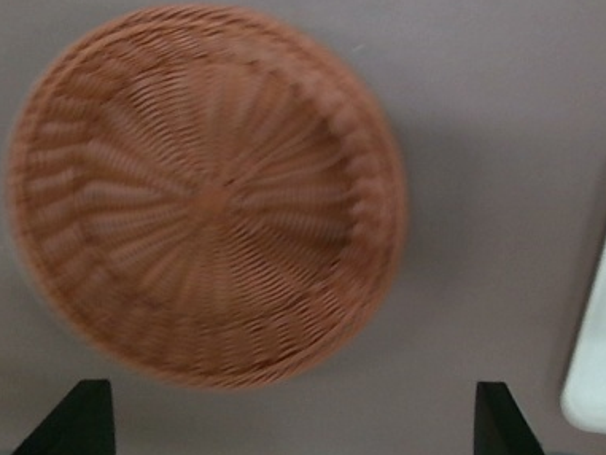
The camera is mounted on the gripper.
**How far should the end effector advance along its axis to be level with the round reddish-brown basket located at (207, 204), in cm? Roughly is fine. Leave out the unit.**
34

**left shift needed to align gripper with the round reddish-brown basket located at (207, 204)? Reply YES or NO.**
YES

